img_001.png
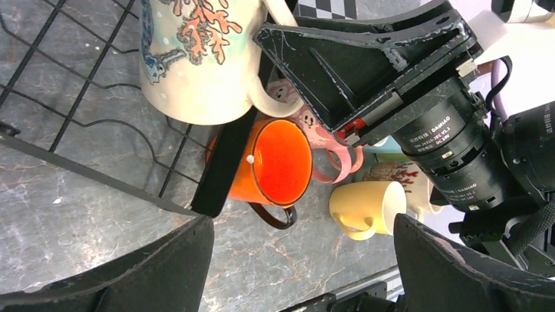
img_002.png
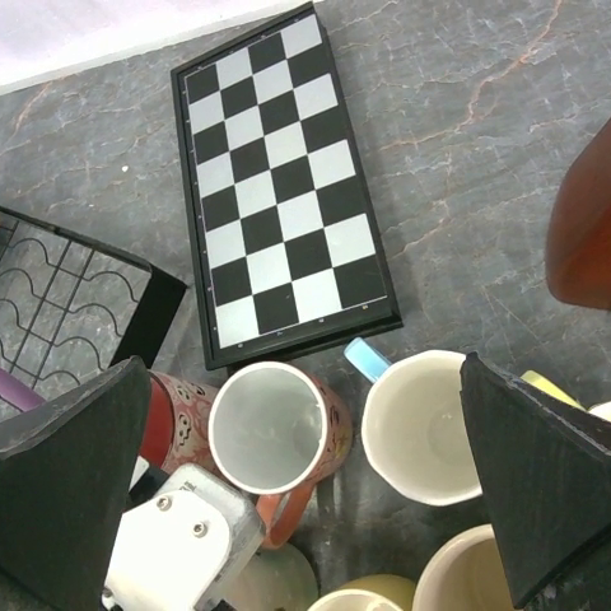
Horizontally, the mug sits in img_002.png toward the right.
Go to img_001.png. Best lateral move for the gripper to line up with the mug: right.
